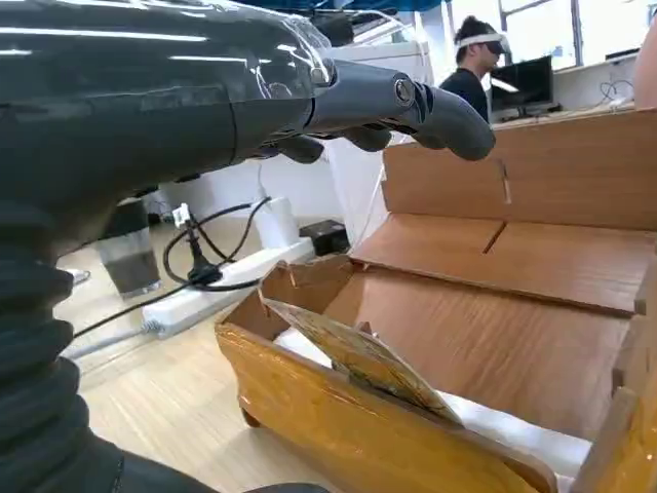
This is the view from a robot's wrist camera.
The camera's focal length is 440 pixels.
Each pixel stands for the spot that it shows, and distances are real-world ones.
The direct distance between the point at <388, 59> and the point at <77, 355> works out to 473 mm.
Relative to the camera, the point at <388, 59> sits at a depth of 540 mm.
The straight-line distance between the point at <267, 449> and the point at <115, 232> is 494 mm.
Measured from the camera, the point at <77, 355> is 464 mm away.
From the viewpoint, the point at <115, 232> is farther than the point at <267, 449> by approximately 401 mm.
